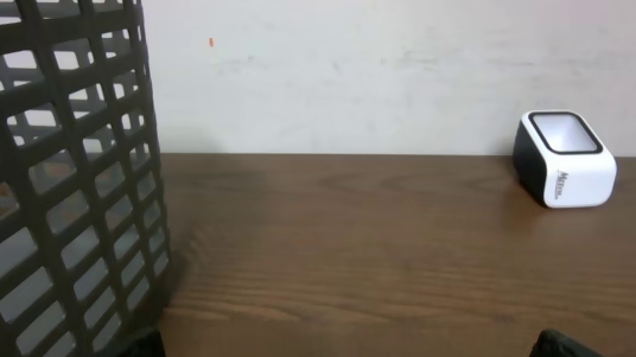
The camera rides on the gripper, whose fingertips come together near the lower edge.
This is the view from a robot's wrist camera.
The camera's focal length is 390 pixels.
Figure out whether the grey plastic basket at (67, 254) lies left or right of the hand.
left
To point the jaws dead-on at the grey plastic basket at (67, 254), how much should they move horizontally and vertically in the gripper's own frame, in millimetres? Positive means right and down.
(-148, 36)
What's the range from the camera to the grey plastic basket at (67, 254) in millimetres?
202
